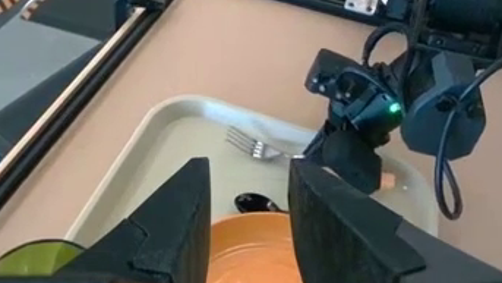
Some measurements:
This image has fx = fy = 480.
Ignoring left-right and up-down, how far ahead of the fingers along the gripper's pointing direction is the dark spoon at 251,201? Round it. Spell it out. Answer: Thirty-seven centimetres.
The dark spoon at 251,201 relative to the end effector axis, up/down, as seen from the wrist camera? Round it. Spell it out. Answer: Twenty-four centimetres down.
